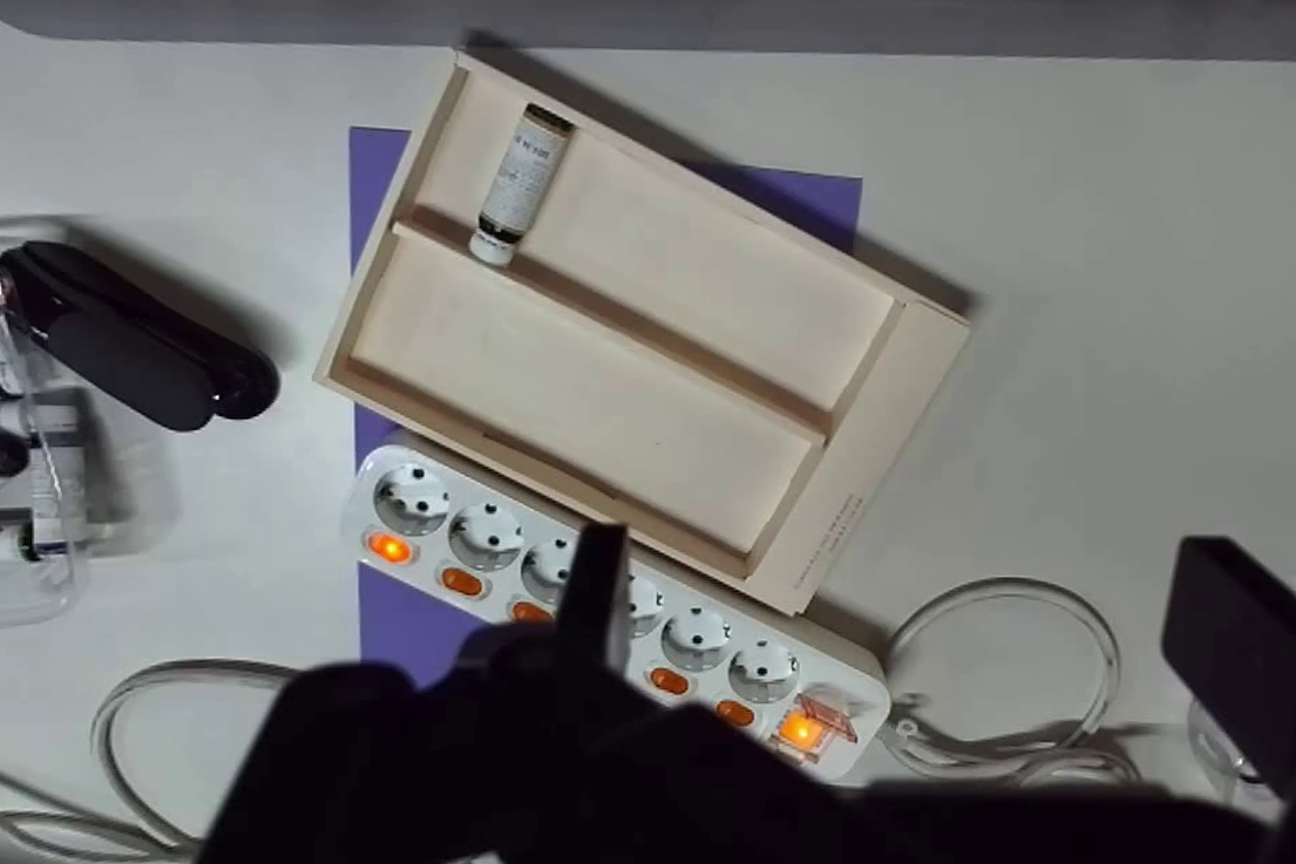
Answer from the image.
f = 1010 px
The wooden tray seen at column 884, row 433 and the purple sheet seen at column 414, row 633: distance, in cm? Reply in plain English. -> 29.5 cm or so.
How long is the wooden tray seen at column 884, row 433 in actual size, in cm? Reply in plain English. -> Around 28.5 cm long.
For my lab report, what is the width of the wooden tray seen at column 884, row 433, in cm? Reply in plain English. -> About 18.3 cm.
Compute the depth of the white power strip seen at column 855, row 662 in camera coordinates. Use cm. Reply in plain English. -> It's roughly 55.7 cm from the lens.
